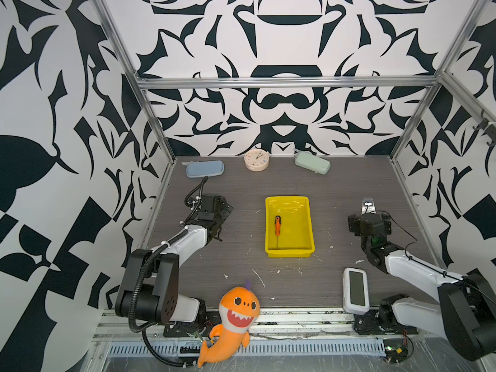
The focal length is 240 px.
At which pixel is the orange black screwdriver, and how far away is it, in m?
(278, 218), 0.975 m
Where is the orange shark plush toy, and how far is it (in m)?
(239, 306), 0.710 m
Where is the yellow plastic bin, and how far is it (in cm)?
(295, 240), 93.6 cm
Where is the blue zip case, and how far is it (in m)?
(204, 168), 1.151 m
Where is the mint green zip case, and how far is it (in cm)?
(315, 163), 118.3 cm
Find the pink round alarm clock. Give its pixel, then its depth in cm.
(256, 160), 118.9 cm
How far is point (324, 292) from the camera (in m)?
0.818
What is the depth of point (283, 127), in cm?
114.8
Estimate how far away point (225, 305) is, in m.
0.712
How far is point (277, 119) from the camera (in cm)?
111.9
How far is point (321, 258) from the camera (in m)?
0.892
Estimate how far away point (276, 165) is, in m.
1.206
